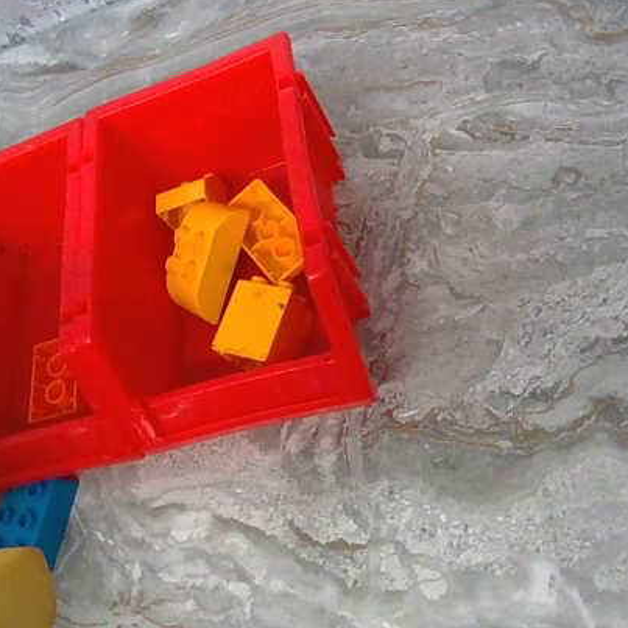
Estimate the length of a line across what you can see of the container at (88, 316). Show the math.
Real span ≈ 18.4 cm
Edge pixels: (43, 133), (124, 462)
Span in pixels = √((124 − 43)² + (462 − 133)²) = 339 px
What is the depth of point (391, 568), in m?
0.270
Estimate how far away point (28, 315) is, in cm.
39.2
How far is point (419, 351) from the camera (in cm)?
30.1
